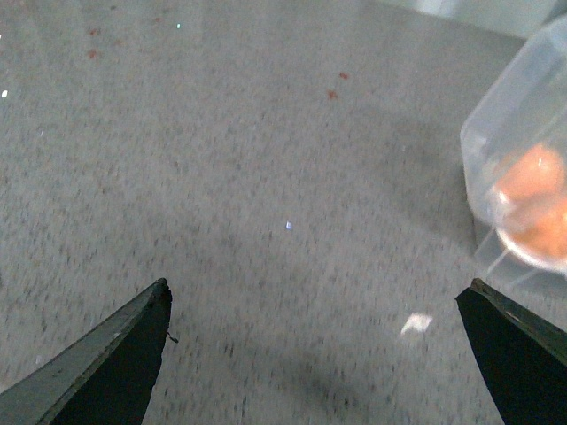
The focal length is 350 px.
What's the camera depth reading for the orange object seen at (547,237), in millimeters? 202mm
